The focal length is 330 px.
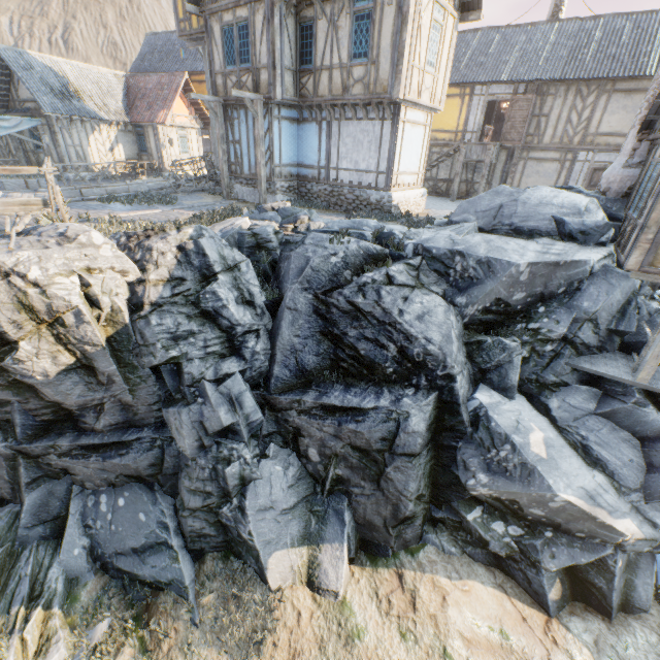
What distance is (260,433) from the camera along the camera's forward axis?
8828mm

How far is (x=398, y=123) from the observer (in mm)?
11984

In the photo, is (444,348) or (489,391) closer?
(444,348)

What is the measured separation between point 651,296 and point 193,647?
52.8ft

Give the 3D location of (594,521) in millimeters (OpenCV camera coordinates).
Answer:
(6820, 4932, 8508)

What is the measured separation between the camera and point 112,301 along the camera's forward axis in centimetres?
731

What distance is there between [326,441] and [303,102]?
13174 millimetres

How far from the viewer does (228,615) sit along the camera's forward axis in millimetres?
7820

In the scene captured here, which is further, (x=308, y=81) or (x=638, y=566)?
(x=308, y=81)

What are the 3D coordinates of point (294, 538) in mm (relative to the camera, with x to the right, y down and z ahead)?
(-928, 5448, 8609)

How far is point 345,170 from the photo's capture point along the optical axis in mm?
13891

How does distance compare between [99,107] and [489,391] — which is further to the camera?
[99,107]

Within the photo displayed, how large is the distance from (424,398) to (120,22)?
103 metres

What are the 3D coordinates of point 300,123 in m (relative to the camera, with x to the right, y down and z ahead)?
(-1.29, -9.06, 14.45)

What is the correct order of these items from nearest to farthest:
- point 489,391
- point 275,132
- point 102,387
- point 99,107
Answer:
point 102,387, point 489,391, point 275,132, point 99,107

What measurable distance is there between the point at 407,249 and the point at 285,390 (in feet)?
16.9

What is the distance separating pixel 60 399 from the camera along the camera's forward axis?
24.8ft

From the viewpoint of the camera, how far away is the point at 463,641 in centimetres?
809

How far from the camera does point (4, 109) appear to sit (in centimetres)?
1994

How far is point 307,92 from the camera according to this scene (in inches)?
515

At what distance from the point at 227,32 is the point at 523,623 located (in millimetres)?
21959

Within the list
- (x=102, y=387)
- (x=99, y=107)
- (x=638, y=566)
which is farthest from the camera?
(x=99, y=107)

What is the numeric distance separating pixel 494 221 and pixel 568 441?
7.26m
